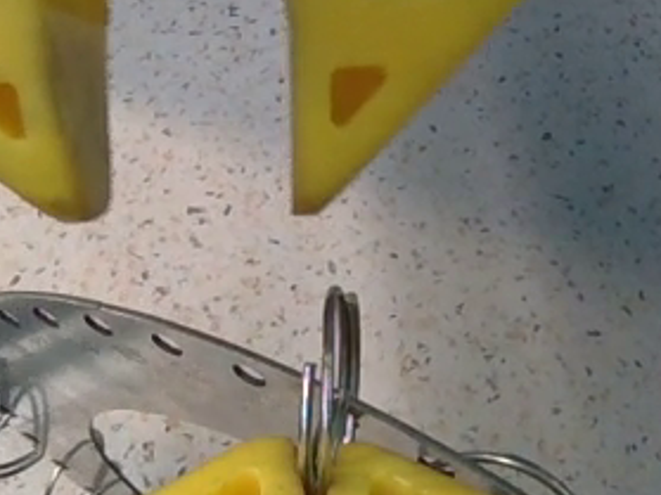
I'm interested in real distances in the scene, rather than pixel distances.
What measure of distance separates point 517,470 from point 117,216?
0.463 ft

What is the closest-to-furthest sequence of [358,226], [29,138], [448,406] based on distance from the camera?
[29,138]
[448,406]
[358,226]

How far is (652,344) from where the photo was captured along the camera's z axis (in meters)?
0.289

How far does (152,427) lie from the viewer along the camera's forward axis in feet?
0.858

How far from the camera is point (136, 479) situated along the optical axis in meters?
0.255

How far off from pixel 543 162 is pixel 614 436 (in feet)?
0.310

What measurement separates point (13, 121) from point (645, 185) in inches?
10.67

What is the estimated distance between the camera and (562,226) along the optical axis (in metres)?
0.306

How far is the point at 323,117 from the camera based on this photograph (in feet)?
0.272

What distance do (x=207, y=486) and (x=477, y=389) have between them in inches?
7.96

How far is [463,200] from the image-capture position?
30.7cm

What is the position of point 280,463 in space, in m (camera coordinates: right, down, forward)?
(-0.005, 0.020, 0.087)

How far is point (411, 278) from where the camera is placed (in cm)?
29.2

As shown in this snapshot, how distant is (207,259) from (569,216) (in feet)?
0.392

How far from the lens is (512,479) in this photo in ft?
0.871

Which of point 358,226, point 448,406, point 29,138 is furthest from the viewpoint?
point 358,226

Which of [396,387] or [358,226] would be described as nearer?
[396,387]

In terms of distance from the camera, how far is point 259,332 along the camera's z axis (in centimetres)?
27.9

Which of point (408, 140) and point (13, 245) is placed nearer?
point (13, 245)

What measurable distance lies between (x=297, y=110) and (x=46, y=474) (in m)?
0.199

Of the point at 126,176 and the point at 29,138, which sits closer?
the point at 29,138

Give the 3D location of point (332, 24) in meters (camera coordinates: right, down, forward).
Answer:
(0.000, -0.019, 0.078)

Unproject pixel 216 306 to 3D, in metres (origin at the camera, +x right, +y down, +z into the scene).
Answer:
(-0.034, 0.017, 0.281)
